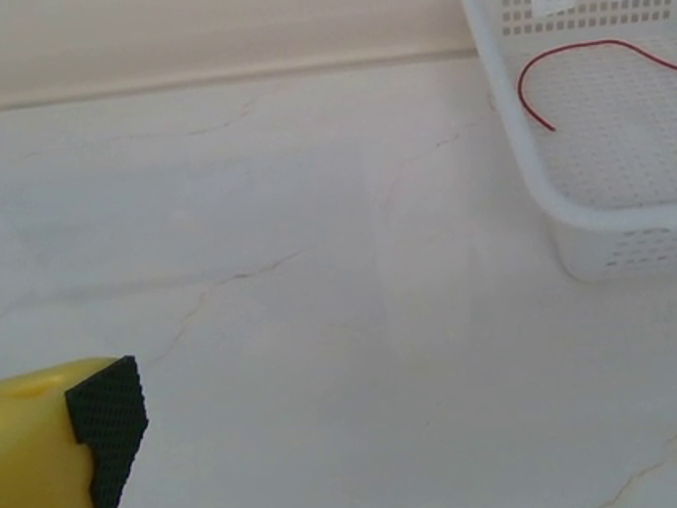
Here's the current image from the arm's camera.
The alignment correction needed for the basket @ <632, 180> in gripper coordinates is 15 cm right and 15 cm down.
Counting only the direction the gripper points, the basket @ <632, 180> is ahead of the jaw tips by 35 cm.
